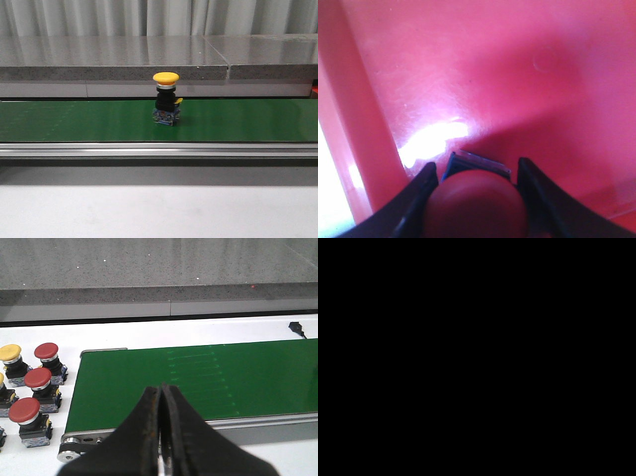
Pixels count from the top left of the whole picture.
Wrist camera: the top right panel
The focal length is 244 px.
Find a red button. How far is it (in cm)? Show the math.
Position in the image: (476, 202)
Opposite edges: (427, 203), (523, 203)
Span in the image = 523 - 427 = 96 px
Physical span ≈ 3.0 cm
Distance from the camera = focal length · physical span / span in the image = 244 · 3.0 / 96 = 7.6 cm
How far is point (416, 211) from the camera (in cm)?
7.4
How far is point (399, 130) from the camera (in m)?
0.165
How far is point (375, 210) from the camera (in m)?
0.141
